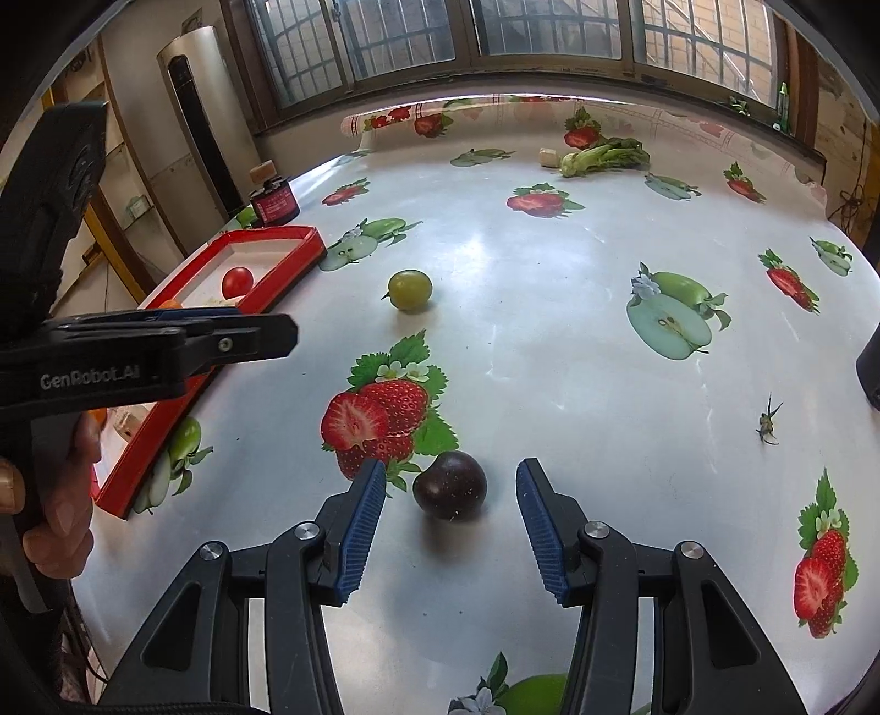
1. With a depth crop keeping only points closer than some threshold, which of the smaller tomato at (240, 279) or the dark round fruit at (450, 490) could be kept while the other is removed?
The dark round fruit
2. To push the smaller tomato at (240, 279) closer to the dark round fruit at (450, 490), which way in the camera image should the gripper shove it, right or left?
Right
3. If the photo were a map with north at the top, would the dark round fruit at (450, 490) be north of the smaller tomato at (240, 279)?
No
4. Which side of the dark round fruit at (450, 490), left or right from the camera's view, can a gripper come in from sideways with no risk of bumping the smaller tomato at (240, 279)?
Right
